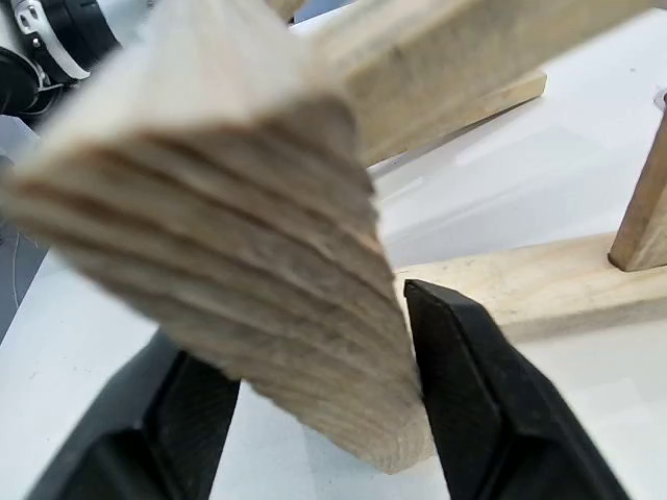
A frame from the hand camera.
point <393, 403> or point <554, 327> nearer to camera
point <393, 403>
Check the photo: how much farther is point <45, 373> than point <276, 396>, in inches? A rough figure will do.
6
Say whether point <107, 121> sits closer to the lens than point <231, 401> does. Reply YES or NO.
YES.
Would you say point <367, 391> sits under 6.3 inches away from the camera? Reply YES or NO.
YES.
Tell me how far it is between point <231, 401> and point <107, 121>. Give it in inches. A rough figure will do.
2
